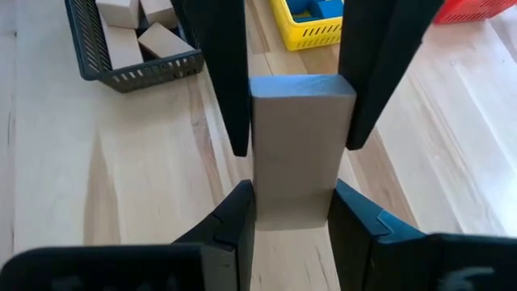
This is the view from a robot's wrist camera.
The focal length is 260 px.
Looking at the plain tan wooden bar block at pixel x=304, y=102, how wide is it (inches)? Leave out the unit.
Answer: 1.2
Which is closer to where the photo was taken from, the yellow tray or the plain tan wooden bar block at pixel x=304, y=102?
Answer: plain tan wooden bar block
